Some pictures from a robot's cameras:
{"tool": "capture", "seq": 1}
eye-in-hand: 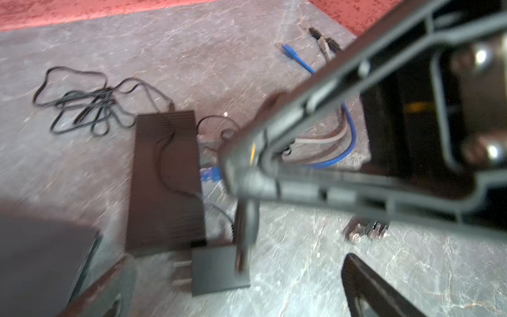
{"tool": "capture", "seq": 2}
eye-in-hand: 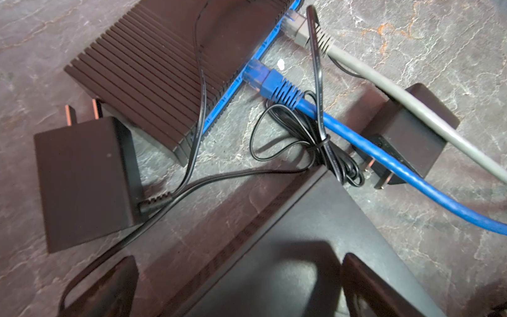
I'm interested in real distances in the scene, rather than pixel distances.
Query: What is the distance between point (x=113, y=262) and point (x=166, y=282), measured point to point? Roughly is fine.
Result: about 3 cm
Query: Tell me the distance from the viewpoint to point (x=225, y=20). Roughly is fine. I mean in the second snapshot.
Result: about 11 cm
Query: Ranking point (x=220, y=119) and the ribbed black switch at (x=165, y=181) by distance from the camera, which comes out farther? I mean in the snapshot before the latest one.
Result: point (x=220, y=119)
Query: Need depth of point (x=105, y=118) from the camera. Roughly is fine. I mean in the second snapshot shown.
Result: about 9 cm
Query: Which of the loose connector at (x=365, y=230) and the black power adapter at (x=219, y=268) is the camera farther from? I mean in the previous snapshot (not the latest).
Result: the loose connector
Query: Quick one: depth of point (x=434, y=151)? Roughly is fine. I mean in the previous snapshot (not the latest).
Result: about 6 cm
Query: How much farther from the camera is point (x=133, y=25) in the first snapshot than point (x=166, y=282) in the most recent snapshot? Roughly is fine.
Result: 24 cm
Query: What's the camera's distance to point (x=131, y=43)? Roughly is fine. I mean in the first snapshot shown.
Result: about 33 cm
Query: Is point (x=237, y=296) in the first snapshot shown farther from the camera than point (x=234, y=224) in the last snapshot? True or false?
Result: true
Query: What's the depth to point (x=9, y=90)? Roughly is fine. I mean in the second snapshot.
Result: about 11 cm
